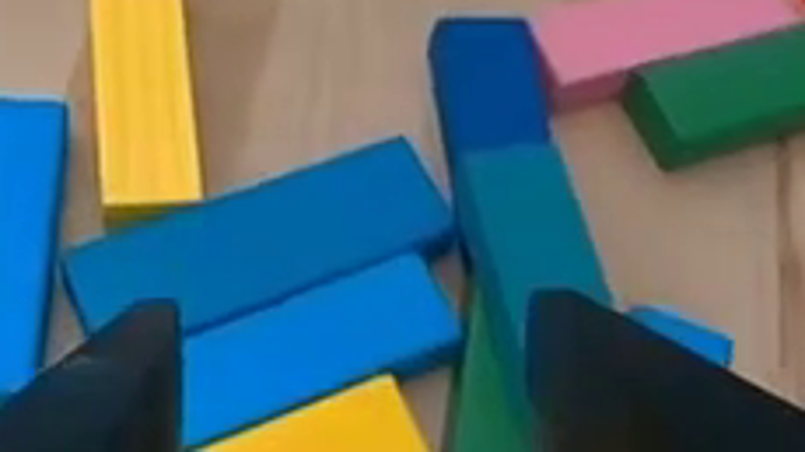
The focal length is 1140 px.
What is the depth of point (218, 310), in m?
0.253
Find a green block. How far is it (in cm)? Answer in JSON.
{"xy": [803, 75], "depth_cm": 29.6}
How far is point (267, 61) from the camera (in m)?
0.307
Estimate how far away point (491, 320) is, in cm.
25.2
